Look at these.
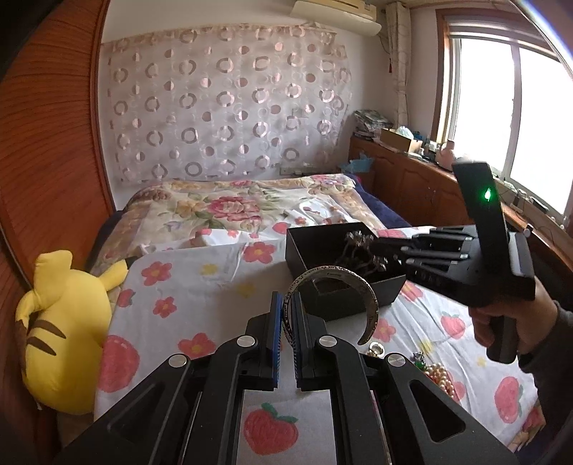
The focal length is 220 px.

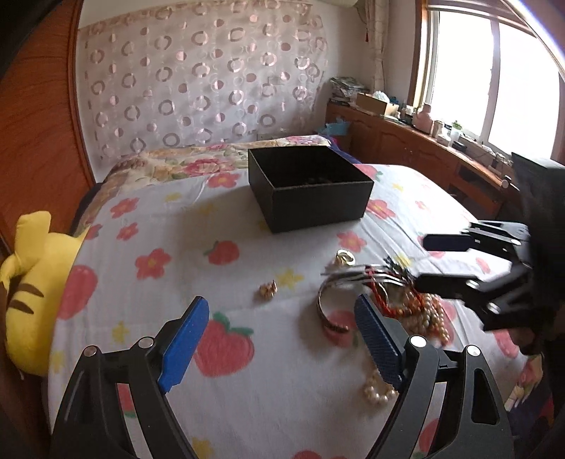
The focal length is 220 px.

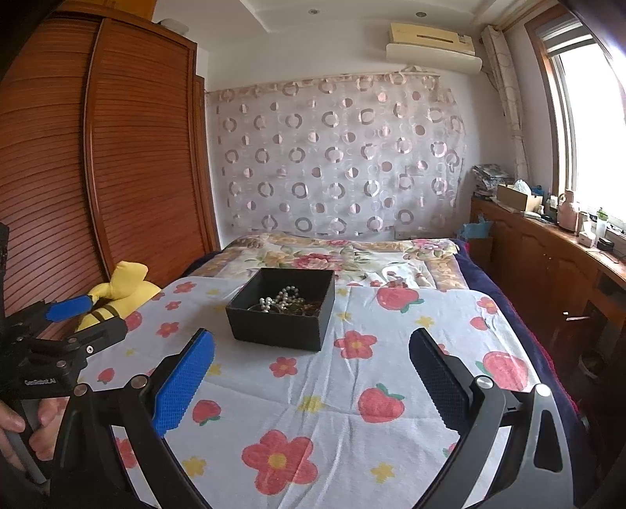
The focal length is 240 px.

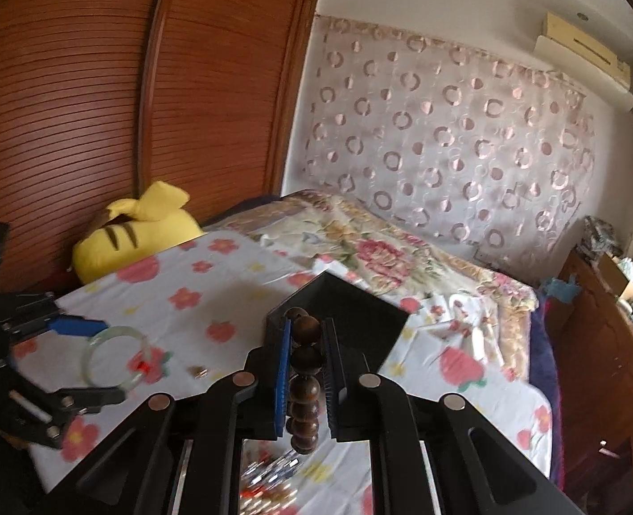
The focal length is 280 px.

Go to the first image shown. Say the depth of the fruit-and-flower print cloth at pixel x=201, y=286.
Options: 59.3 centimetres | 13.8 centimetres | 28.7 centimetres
28.7 centimetres

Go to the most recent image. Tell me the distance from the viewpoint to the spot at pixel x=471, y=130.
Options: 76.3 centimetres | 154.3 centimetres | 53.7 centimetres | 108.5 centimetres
154.3 centimetres

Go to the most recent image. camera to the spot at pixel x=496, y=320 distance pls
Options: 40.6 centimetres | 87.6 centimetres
87.6 centimetres

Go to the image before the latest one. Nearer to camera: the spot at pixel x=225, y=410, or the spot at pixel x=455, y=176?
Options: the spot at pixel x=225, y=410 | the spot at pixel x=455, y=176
the spot at pixel x=225, y=410

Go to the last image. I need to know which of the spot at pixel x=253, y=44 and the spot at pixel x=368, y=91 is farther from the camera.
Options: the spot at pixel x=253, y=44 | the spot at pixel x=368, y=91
the spot at pixel x=368, y=91

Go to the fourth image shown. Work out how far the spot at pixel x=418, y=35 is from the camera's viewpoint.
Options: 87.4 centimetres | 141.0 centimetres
141.0 centimetres

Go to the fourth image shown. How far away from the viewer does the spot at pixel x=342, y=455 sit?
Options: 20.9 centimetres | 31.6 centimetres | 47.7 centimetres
20.9 centimetres

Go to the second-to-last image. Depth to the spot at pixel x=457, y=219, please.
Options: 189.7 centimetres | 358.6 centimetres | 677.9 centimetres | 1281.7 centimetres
189.7 centimetres

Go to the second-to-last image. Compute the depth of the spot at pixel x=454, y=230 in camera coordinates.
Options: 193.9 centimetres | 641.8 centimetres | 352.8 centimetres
193.9 centimetres

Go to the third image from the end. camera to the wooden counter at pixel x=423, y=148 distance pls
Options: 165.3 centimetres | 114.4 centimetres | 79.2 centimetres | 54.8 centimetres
114.4 centimetres

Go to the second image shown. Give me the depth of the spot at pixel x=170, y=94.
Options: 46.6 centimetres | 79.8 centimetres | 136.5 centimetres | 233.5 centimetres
136.5 centimetres

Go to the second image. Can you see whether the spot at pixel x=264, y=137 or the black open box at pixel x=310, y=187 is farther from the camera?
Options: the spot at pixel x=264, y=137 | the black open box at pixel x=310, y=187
the spot at pixel x=264, y=137

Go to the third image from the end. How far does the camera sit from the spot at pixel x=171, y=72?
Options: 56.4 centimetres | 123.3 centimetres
123.3 centimetres

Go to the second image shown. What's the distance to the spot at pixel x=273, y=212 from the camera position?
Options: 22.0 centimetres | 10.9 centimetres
22.0 centimetres

